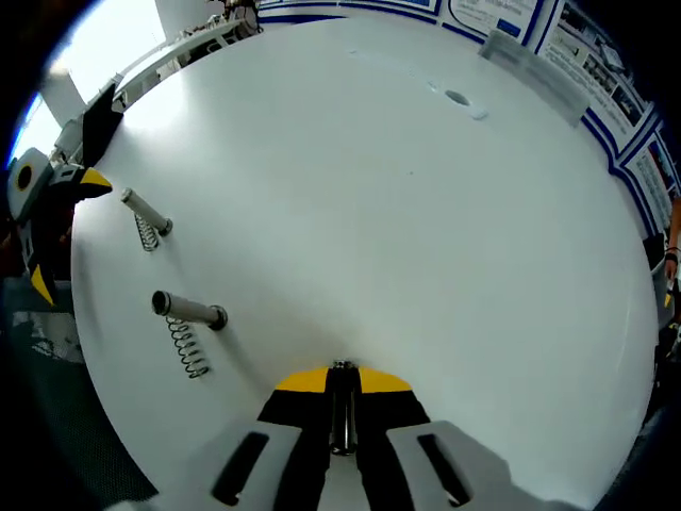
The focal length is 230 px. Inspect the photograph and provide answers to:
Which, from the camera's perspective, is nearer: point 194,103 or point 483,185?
point 483,185

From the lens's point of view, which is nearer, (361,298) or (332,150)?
(361,298)

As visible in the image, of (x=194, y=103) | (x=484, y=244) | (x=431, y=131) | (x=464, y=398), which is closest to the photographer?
(x=464, y=398)

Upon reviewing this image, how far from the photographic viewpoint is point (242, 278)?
0.14m

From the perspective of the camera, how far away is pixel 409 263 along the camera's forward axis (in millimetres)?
144

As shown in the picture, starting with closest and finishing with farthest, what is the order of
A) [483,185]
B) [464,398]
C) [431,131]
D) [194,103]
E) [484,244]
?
1. [464,398]
2. [484,244]
3. [483,185]
4. [431,131]
5. [194,103]

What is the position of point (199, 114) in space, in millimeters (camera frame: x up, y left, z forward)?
(201, 197, 207)

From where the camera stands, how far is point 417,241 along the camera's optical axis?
0.15 metres

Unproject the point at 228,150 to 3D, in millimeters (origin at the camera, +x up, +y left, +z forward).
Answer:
(109, 113, 177)

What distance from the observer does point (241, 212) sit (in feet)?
0.51

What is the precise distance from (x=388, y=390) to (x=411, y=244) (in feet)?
0.32

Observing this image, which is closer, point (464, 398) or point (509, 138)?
point (464, 398)

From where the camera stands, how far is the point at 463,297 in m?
0.14

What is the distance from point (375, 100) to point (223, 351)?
0.28 m

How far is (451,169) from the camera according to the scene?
176 mm

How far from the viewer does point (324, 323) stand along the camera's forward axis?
0.13 m

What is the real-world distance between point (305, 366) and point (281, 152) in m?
0.17

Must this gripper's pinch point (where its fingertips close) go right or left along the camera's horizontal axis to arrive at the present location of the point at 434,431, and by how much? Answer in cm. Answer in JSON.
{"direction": "right", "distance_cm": 2.3}

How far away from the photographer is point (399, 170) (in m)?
0.17

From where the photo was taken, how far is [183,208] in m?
0.16

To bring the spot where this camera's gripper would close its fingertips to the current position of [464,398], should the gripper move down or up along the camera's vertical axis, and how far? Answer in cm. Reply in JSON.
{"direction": "down", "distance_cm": 2.9}

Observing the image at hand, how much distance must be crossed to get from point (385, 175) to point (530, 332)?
176 millimetres

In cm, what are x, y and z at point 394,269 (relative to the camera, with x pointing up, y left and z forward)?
(-0.5, -3.2, 14.2)

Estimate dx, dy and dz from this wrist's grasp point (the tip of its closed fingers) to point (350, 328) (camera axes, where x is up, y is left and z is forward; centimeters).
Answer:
(2.3, 0.1, 0.4)

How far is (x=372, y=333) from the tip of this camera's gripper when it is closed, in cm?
2.3

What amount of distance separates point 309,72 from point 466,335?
0.37 meters

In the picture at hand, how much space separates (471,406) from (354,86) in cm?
34.6
